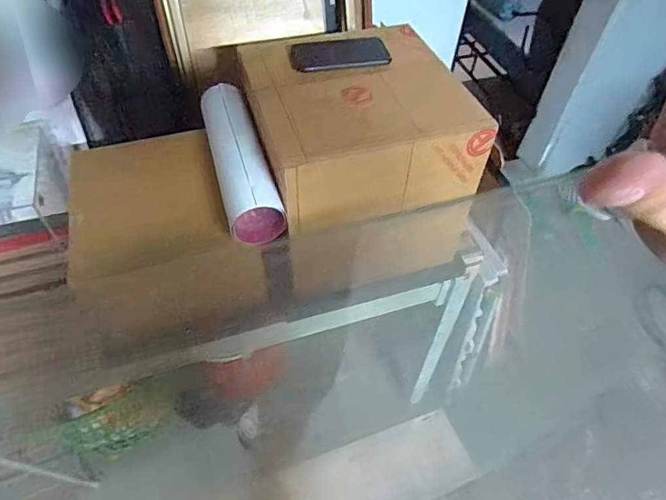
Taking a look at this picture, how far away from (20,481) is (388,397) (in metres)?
1.01

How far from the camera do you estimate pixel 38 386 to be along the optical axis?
1.21 metres

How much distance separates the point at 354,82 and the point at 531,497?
49.93 inches

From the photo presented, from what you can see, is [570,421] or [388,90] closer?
[388,90]

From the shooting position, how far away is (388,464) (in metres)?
1.39

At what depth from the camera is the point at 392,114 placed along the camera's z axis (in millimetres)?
664

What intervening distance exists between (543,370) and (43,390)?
1.40 metres

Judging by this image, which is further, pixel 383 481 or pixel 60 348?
pixel 383 481

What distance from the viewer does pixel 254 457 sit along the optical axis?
135.1 cm

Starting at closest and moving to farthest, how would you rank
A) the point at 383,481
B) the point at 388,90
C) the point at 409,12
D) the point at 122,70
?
the point at 388,90, the point at 122,70, the point at 383,481, the point at 409,12

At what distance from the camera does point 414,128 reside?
2.090 feet

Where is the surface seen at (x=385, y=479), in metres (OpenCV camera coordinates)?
(0.149, 0.658, 1.355)

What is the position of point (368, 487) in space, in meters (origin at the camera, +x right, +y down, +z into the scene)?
(0.101, 0.670, 1.334)

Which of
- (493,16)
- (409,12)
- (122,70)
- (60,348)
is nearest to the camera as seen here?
(122,70)

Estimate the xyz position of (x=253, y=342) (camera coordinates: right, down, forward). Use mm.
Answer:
(-238, 274, 1405)

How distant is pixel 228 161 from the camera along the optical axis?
674mm

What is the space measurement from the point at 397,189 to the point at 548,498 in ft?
3.79

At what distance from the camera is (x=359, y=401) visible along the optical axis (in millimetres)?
1443

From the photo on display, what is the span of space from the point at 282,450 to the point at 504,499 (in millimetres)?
643

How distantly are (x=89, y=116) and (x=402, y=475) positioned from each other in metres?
1.22

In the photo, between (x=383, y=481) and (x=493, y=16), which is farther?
(x=493, y=16)

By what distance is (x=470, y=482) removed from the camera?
1369 millimetres

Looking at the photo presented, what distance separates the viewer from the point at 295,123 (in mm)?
650
